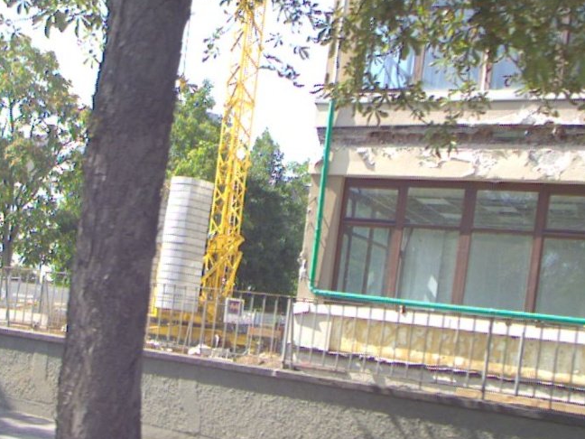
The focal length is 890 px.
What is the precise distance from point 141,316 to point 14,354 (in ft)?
20.3

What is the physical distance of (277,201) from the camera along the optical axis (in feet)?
186

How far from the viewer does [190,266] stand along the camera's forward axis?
3482cm

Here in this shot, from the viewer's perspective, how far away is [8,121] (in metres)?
48.0

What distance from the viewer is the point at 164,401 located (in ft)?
31.4

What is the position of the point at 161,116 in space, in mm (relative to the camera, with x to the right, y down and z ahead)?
(-758, -564, 5104)

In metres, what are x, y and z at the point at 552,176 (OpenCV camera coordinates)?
(4.62, -0.70, 17.37)

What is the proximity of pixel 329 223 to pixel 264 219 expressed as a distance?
122ft

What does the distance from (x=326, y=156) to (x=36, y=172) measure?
28427 mm

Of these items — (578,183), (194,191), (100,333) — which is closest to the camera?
(100,333)

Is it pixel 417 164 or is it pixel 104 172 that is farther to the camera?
pixel 417 164

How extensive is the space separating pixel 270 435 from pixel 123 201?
4686mm

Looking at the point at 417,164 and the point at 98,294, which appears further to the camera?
the point at 417,164

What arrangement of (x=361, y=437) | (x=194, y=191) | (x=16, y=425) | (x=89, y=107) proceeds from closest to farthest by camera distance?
(x=89, y=107) < (x=361, y=437) < (x=16, y=425) < (x=194, y=191)

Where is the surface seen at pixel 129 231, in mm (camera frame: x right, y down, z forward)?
(-918, 63, 4958)

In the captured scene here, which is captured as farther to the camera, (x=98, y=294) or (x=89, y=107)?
(x=89, y=107)

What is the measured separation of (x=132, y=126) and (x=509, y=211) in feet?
52.2

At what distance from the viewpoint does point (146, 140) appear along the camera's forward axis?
5.01m

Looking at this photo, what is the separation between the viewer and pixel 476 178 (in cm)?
1794

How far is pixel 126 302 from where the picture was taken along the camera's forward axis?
4912 millimetres

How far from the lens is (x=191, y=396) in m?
9.44

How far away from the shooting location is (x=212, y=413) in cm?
930

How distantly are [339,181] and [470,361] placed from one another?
4.46m
